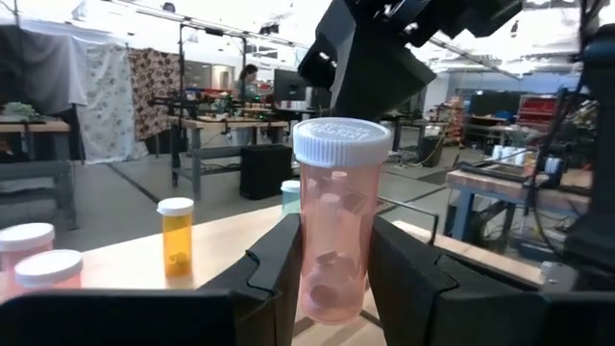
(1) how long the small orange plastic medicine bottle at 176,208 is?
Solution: It's about 0.066 m long.
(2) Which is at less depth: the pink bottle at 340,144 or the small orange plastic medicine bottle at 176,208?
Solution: The pink bottle.
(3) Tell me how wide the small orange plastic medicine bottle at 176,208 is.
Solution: Around 0.022 m, I'd say.
